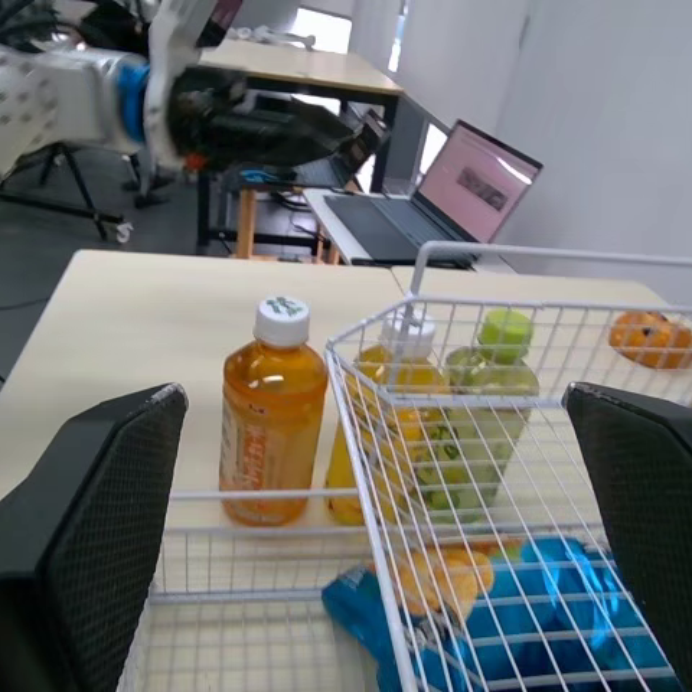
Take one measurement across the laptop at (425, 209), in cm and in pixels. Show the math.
True size ≈ 35.3 cm
Edge pixels: (363, 246), (522, 153)
Size in pixels = sqrt((522 - 363)^2 + (246 - 153)^2) = 184 px
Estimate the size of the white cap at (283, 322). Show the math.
True size ≈ 3.1 cm
Edge pixels: (255, 322), (309, 322)
Size in pixels = 309 - 255 = 54 px
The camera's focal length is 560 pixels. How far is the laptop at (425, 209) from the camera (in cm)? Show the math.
Distance = focal length * true size / size in pixels = 560 * 35.3 / 184 = 107.4 cm
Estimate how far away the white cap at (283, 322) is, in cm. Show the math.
Distance = focal length * true size / size in pixels = 560 * 3.1 / 54 = 32.1 cm
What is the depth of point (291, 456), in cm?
36.2
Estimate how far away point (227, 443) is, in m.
0.371
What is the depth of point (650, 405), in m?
0.082
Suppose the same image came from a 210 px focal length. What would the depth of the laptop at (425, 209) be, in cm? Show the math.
Distance = focal length * true size / size in pixels = 210 * 35.3 / 184 = 40.3 cm
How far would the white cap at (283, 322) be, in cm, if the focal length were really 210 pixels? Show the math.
Distance = focal length * true size / size in pixels = 210 * 3.1 / 54 = 12.1 cm
